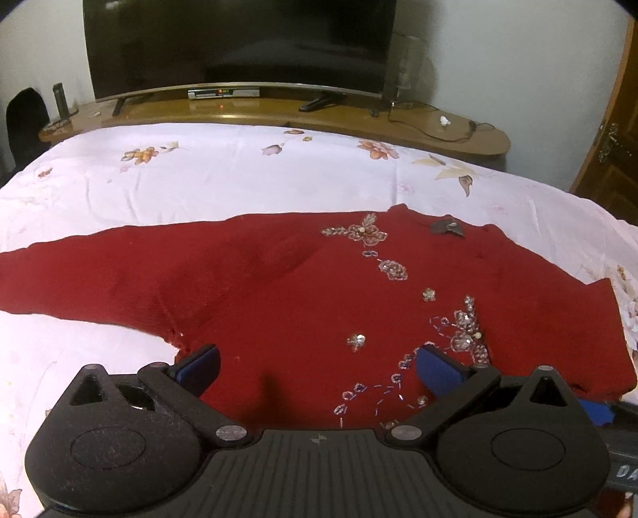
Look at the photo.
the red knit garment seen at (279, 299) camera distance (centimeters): 23.3
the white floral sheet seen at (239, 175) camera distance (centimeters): 37.2
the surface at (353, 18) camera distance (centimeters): 60.0
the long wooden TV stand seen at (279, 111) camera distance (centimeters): 77.2
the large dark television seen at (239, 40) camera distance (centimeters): 68.5
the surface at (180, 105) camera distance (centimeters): 83.8
